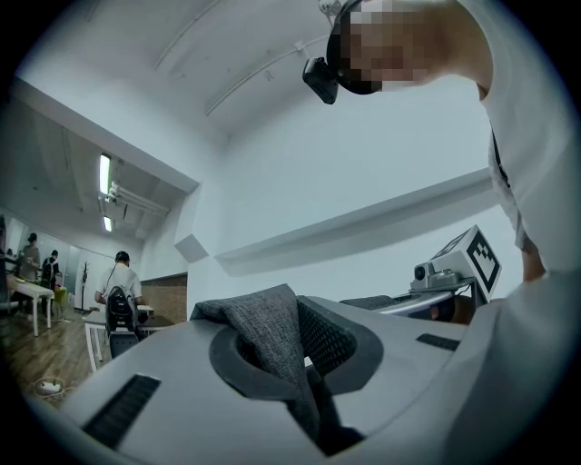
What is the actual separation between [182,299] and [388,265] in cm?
219.8

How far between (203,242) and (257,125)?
4.767ft

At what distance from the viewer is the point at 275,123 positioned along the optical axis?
120.0cm

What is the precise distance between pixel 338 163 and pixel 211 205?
1.073 meters

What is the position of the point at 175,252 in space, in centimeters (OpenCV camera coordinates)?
(-161.3, 29.1, 157.8)

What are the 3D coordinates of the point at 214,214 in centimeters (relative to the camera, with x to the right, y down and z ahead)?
(-68.1, -14.5, 112.5)

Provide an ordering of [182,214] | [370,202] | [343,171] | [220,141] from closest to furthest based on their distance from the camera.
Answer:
1. [370,202]
2. [343,171]
3. [182,214]
4. [220,141]

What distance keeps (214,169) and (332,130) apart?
1.270 m

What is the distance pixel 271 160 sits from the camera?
0.985 metres

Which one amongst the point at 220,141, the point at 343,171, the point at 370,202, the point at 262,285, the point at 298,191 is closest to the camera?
the point at 370,202

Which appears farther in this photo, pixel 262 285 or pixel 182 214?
pixel 182 214

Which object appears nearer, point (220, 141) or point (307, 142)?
point (307, 142)

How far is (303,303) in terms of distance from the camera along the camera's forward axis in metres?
0.095

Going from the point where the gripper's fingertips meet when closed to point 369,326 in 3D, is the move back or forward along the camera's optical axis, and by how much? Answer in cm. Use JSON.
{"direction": "back", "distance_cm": 5.5}

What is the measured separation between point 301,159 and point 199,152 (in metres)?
1.185

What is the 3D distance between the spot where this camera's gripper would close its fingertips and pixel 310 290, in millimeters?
648

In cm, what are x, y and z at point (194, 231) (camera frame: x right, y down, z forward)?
(-73.3, 0.0, 92.0)

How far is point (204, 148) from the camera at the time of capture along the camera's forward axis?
1.276m

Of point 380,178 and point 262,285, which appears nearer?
point 380,178

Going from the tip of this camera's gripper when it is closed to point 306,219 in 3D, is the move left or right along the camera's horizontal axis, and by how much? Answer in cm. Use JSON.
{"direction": "right", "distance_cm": 6.5}

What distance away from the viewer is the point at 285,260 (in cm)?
82.6

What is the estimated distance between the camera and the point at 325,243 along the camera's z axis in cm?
72.9

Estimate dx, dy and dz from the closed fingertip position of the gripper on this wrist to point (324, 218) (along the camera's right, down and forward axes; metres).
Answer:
(0.145, -0.113, 0.518)

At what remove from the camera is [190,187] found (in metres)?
1.156

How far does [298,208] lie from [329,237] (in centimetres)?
22.8

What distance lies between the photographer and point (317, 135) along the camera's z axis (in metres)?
0.845

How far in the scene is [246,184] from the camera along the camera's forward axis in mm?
1036
